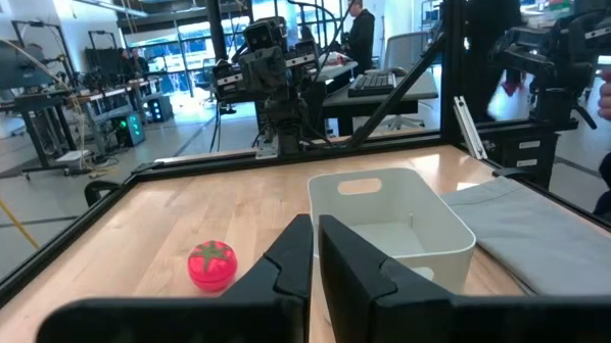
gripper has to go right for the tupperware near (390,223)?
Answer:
Yes
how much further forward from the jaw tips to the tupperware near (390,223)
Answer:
The tupperware near (390,223) is 0.305 meters ahead.
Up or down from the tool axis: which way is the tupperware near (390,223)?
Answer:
You'd move down.
